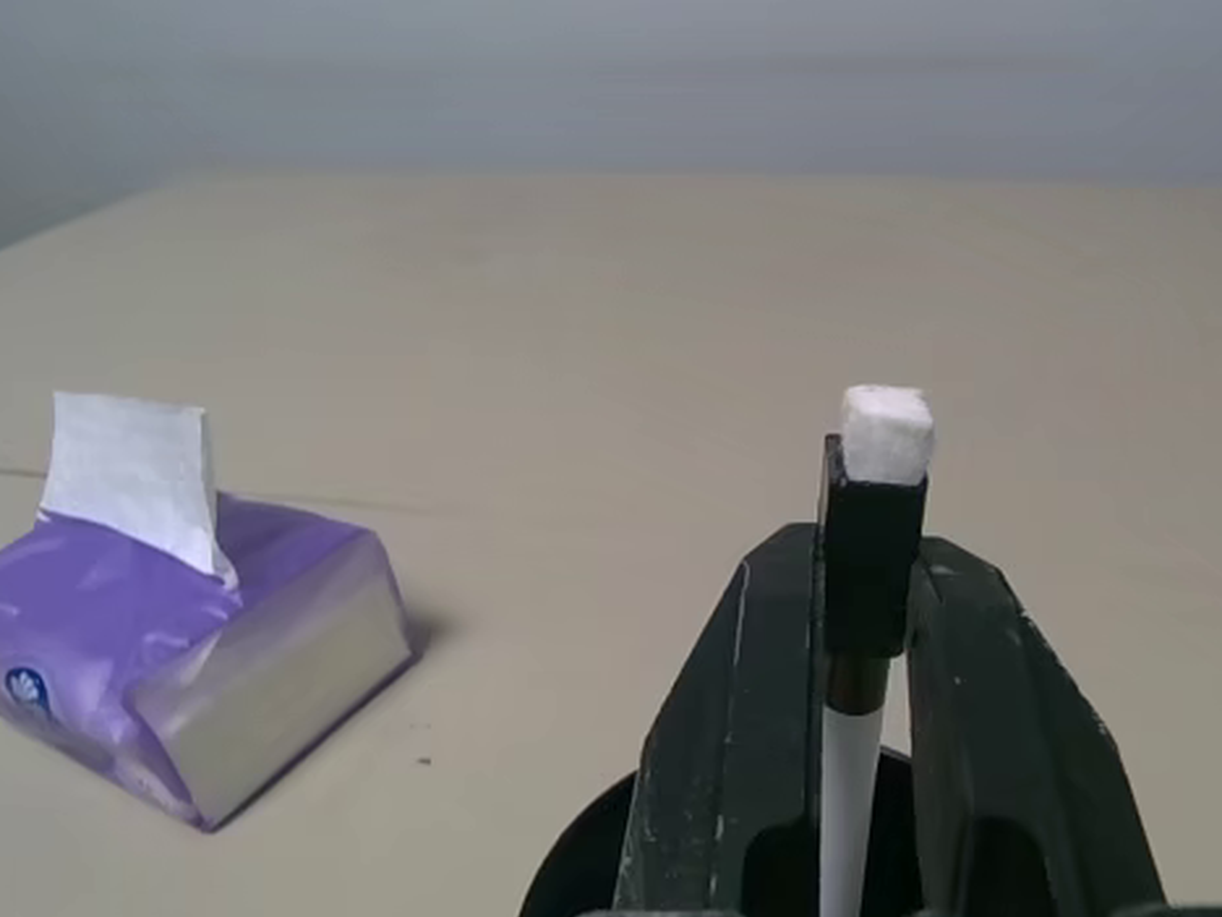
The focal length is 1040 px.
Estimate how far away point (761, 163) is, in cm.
142.3
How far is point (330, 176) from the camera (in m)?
1.11
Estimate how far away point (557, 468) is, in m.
0.53
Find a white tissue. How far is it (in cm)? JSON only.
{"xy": [129, 474], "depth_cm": 35.4}
